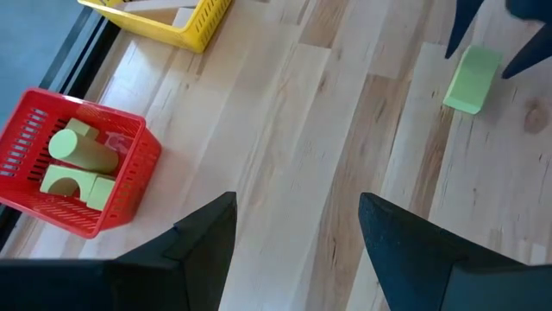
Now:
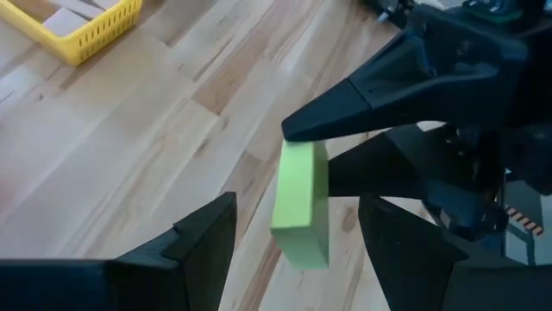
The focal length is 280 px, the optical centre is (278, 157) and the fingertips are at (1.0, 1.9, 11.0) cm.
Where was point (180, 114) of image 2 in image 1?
[293, 60]
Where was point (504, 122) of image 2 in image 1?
out of view
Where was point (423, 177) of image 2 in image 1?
out of view
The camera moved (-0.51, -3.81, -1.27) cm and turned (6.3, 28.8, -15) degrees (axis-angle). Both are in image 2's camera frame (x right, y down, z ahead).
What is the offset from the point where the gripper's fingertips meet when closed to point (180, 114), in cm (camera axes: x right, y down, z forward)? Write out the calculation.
In image 1: (293, 60)
Lens distortion: small
Without the rotation = (293, 60) rotated by (-6.3, -28.8, 15) degrees = (170, 75)
Parallax in y = 75 - 114 = -39 px
Pixels from centre = 75 - 157 = -82 px
Depth = (focal length * move down - pixels from centre * move ahead) / parallax = (280 * (-3.81) - (-82) * (-1.27)) / (-39) = (-1066.8 - 104.14) / (-39) = -1170.94 / (-39) = 30.0 cm
Right of the camera = (x - centre x) * depth / focal length = (180 - 278) * 30.0 / 280 = -10.5 cm
Down from the camera = (y - centre y) * depth / focal length = (114 - 157) * 30.0 / 280 = -4.6 cm
Offset = (right, down, depth) - fingertips = (-10.5, -4.6, 30.0) - (1.0, 1.9, 11.0) = (-11.5, -6.5, 19.0) cm
Between the fingers? no
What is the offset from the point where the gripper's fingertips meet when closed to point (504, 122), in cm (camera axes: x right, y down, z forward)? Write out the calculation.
In image 1: out of view, so can't triangulate
Depth: about 10.4 cm
Right of the camera = (x - centre x) * depth / focal length = (504 - 278) * 10.4 / 280 = 8.4 cm
Down from the camera = (y - centre y) * depth / focal length = (122 - 157) * 10.4 / 280 = -1.3 cm
Offset = (right, down, depth) - fingertips = (8.4, -1.3, 10.4) - (1.0, 1.9, 11.0) = (7.4, -3.2, -0.6) cm
Between the fingers? no
